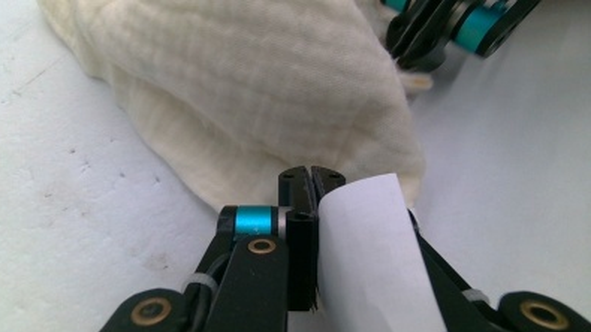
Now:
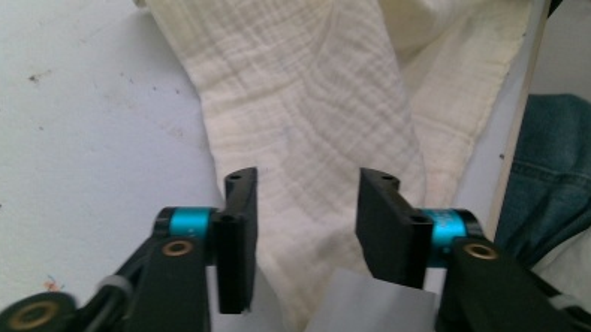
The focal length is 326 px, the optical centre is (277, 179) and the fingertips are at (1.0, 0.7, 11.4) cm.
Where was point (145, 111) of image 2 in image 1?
[107, 221]
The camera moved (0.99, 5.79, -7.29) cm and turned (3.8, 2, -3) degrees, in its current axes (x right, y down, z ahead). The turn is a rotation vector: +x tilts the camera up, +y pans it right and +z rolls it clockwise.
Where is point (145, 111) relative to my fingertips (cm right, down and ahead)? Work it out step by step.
Match in image 1: (107, 221)
Lens distortion: small
Corrected for the turn = (107, 221) rotated by (-3.8, -2, 3) degrees = (88, 235)
Parallax in y = 235 - 111 = 124 px
Pixels from centre = 235 - 179 = 56 px
Depth = (focal length * move down - pixels from centre * move ahead) / parallax = (326 * 5.79 - 56 * (-7.29)) / 124 = (1887.54 - (-408.24)) / 124 = 2295.78 / 124 = 18.5 cm
Right of the camera = (x - centre x) * depth / focal length = (145 - 277) * 18.5 / 326 = -7.5 cm
Down from the camera = (y - centre y) * depth / focal length = (111 - 179) * 18.5 / 326 = -3.9 cm
From the fingertips = (right, down, depth) - fingertips = (-7.5, -3.9, 18.5) - (1.0, 0.7, 11.4) = (-8.5, -4.6, 7.1) cm
If I closed now, would that point be between the fingertips? no
